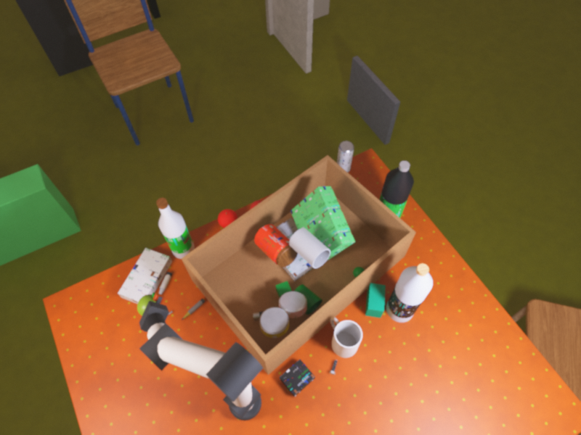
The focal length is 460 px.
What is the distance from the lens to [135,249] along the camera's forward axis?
257.0 cm

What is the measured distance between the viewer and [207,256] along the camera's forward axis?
1.453 meters

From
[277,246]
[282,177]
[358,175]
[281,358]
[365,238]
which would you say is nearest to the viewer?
[281,358]

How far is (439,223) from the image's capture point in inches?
103.69

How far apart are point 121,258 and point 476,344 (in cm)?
189.4

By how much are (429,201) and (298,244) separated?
1.567m

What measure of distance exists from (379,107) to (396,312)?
1709 mm

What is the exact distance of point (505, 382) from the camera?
1349 millimetres

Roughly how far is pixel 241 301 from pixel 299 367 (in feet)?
0.938

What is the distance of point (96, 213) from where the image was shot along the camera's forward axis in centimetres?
269.2

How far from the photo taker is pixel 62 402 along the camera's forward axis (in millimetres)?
2159

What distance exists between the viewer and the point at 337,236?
54.76 inches

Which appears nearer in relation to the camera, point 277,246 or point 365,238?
point 277,246

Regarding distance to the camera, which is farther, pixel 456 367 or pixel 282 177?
pixel 282 177

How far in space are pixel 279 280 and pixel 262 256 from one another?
107 mm

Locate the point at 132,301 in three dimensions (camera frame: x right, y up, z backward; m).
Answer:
(-0.512, -0.274, -1.487)

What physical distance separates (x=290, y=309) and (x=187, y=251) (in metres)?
0.423

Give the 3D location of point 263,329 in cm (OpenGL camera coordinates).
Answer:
(-7.6, -32.0, -130.7)

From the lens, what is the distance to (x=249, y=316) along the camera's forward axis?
1.456 meters

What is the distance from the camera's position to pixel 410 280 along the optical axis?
4.048 feet

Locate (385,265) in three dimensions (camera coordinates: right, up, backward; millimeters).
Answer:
(299, -152, -1444)

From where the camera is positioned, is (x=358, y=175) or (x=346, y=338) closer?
(x=346, y=338)

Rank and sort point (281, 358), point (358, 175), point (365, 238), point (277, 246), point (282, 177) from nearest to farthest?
point (281, 358) < point (277, 246) < point (365, 238) < point (358, 175) < point (282, 177)
